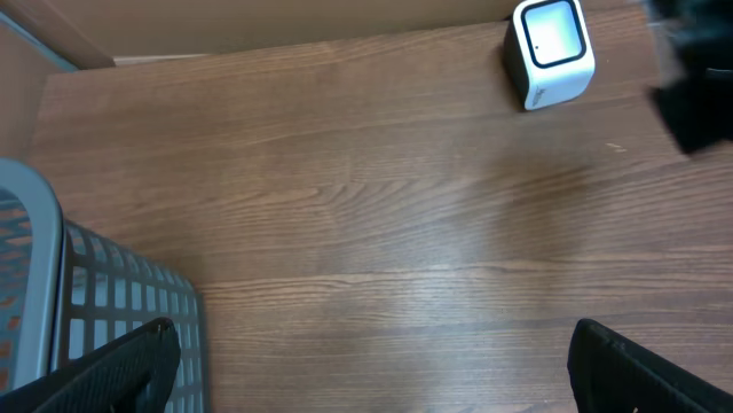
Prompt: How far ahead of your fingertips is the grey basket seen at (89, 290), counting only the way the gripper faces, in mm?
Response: roughly 148 millimetres

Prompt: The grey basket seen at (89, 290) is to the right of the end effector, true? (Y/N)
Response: N

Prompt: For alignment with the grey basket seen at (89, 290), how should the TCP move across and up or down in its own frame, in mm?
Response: left 208 millimetres and down 104 millimetres

